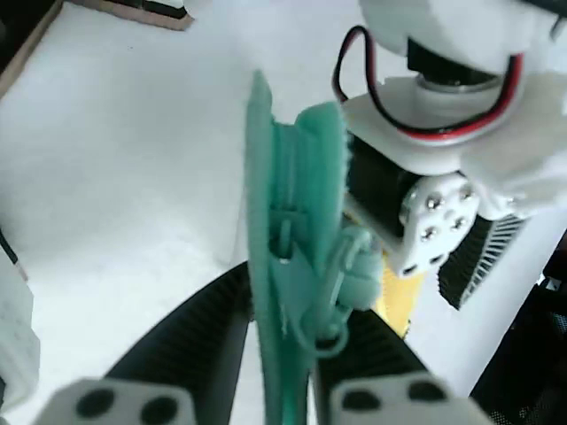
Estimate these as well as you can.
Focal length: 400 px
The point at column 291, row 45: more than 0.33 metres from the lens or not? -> No.
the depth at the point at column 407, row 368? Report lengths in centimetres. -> Roughly 8.8 centimetres.
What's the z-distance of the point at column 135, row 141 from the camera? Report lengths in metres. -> Approximately 0.230 metres.
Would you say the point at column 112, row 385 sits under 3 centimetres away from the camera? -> No.
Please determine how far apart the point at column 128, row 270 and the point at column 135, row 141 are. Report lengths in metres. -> It's about 0.080 metres.
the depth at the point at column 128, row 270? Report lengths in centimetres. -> Estimated at 24.9 centimetres.
